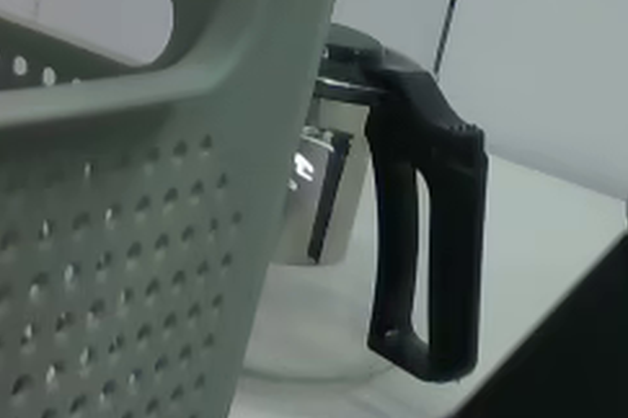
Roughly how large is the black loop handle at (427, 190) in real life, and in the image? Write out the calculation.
True size: about 10.9 cm
Edge pixels: (427, 73), (427, 380)
Size in pixels = 380 - 73 = 307 px
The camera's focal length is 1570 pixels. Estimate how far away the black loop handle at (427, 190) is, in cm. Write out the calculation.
Depth = focal length * true size / size in pixels = 1570 * 10.9 / 307 = 55.7 cm
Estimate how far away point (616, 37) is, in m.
0.944
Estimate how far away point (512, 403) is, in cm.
30.0
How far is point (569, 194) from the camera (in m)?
0.923
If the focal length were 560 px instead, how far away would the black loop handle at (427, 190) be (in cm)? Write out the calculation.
Depth = focal length * true size / size in pixels = 560 * 10.9 / 307 = 19.9 cm
